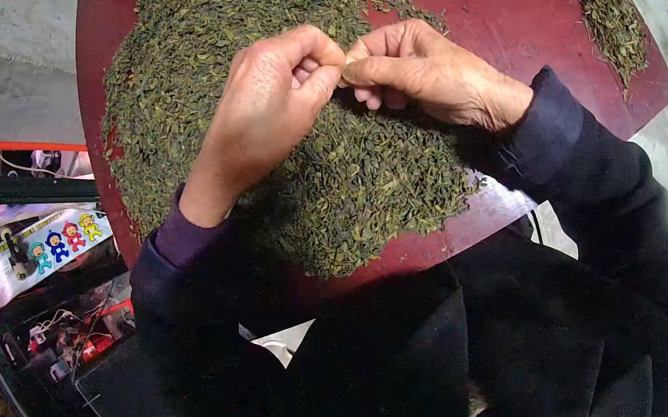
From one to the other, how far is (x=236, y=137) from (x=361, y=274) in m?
0.192

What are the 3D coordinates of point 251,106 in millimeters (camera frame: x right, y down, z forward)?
(-47, -55, 148)

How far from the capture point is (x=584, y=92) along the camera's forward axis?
0.210m

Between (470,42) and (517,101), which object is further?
(470,42)

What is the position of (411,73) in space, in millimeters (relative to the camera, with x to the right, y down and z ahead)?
(49, -86, 166)

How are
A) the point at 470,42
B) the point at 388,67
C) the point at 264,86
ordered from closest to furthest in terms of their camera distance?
1. the point at 264,86
2. the point at 388,67
3. the point at 470,42

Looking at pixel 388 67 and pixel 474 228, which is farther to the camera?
pixel 474 228

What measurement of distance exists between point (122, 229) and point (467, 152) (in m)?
0.459

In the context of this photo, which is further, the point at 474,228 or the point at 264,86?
the point at 474,228

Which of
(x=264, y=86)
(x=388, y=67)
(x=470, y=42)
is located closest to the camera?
(x=264, y=86)

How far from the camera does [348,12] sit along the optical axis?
24.7 centimetres

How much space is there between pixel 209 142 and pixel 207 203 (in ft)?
0.118

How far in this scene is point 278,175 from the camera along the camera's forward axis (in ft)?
0.860

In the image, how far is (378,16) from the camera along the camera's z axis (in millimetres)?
248

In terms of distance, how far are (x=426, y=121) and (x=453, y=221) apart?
3.91 inches

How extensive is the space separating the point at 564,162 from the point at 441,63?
0.120 metres

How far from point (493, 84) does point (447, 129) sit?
9.4 centimetres

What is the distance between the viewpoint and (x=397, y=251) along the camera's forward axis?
0.279 meters

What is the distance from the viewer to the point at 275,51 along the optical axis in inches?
5.68

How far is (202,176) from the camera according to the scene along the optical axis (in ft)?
0.515

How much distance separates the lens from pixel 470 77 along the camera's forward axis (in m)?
0.153

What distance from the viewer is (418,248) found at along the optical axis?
0.275 m

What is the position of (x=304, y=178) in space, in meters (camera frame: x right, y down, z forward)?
(-0.027, -0.027, 0.262)
